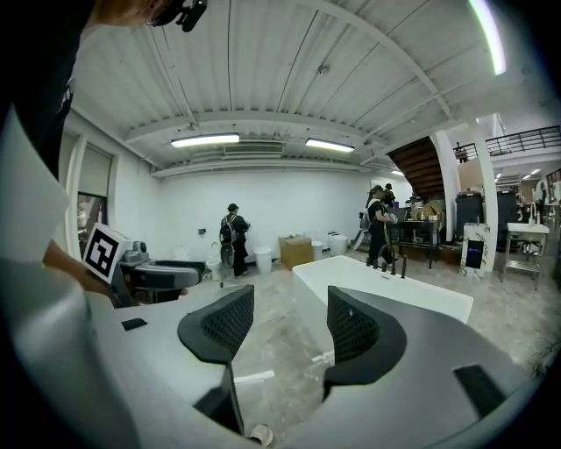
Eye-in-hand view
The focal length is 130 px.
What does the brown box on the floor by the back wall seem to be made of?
Cardboard

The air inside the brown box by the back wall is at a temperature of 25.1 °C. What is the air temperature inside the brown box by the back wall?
The air inside the brown box is at 25.1 °C.

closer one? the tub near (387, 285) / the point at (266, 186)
The tub near (387, 285)

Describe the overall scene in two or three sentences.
A wide fisheye view shows a bright, white-walled room with a beamed ceiling and long lights, seen from behind a pair of gripper jaws. A few people in dark clothing stand around the room, near a cardboard box, pale bins and a large white tub-like object. On the right there are work tables, a staircase and a further area with a railing above it.

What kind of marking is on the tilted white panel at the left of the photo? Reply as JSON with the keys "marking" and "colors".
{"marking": "square fiducial-style code", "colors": ["black", "white"]}

